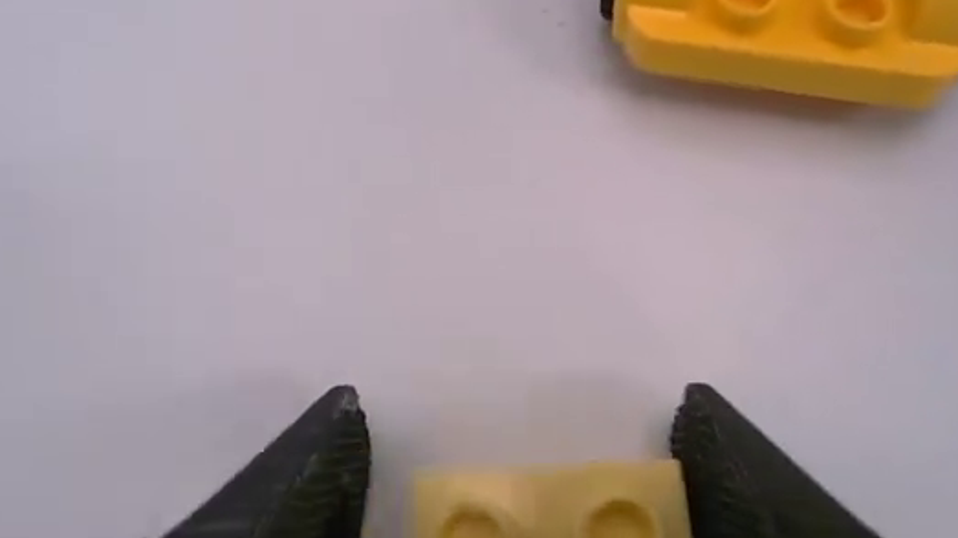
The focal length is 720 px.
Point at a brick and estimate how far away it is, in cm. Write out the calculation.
Position in the image: (554, 533)
Edges: (413, 528), (689, 528)
Apparent span = 689 - 413 = 276 px
Actual span ≈ 3.1 cm
Distance from the camera = focal length · actual span / apparent span = 720 · 3.1 / 276 = 8.1 cm
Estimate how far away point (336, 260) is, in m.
0.118
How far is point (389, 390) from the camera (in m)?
0.108
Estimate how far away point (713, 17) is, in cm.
10.8
